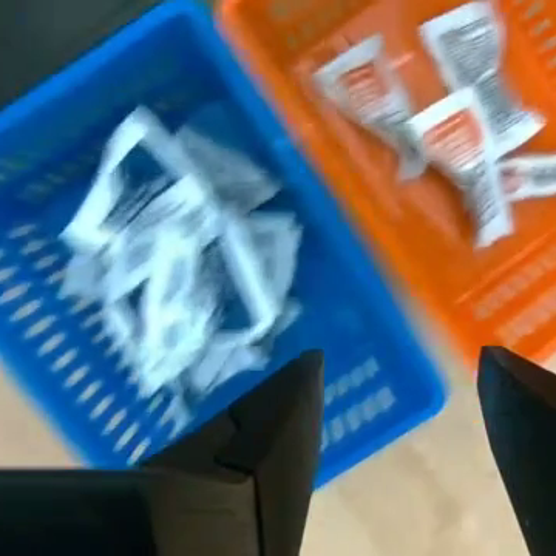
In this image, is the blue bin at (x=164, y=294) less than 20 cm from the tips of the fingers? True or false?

True.

